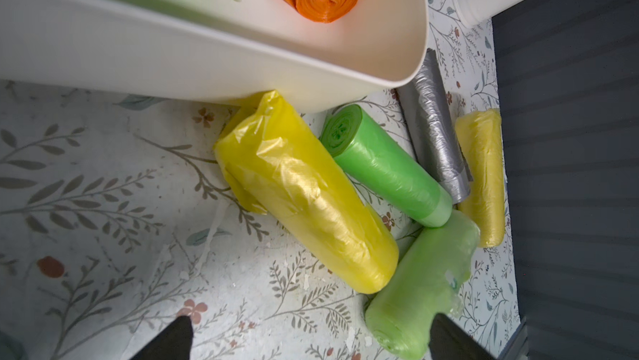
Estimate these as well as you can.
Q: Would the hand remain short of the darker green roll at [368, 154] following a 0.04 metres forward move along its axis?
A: Yes
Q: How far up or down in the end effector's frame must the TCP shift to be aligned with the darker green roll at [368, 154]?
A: 34 millimetres up
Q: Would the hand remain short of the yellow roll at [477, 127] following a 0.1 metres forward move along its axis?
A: Yes
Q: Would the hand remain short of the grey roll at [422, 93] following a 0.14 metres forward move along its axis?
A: Yes
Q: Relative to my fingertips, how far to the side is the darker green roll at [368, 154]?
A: 41 millimetres to the right
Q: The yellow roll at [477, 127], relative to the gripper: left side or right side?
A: Right
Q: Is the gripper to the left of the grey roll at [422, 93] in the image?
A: Yes
